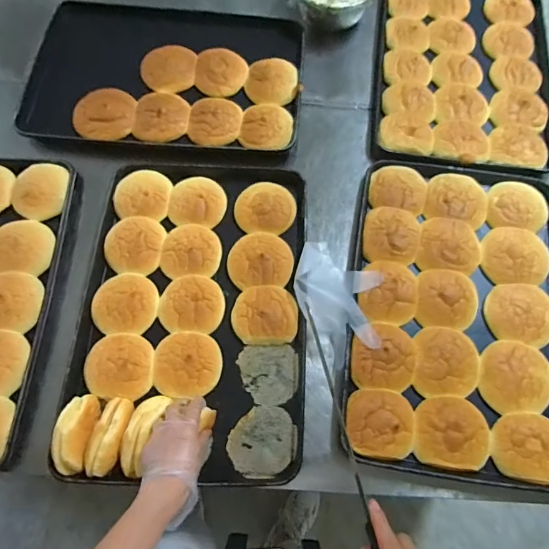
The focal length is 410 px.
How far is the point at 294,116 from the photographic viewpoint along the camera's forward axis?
0.885 metres

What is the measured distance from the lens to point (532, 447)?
625 mm

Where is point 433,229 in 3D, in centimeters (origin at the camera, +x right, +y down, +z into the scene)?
(30.9, -8.6, 76.9)

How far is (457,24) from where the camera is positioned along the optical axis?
951mm

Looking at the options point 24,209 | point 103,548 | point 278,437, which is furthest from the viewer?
point 24,209

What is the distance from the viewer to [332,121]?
0.900 metres

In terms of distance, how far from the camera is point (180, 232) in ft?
2.609

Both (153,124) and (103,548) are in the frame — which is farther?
(153,124)

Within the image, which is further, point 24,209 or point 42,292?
point 24,209

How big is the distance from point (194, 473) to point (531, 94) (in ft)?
3.249

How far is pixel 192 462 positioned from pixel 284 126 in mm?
662

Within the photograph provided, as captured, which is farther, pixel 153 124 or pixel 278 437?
pixel 153 124

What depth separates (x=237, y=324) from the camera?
0.736 metres

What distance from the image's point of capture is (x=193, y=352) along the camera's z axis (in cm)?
70.5

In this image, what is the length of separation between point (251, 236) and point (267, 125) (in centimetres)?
25.2

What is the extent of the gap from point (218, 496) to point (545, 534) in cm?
106.2

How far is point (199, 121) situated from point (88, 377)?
54.9cm

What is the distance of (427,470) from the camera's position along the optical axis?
2.121 ft

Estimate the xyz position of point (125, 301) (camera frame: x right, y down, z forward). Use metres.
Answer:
(-0.263, 0.049, 0.742)

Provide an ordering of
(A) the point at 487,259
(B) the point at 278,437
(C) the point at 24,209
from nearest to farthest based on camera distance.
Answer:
1. (B) the point at 278,437
2. (A) the point at 487,259
3. (C) the point at 24,209

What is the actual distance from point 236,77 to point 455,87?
1.599 feet

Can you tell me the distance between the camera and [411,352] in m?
0.694

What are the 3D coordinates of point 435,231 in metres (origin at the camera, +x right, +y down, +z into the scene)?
(0.313, -0.082, 0.767)
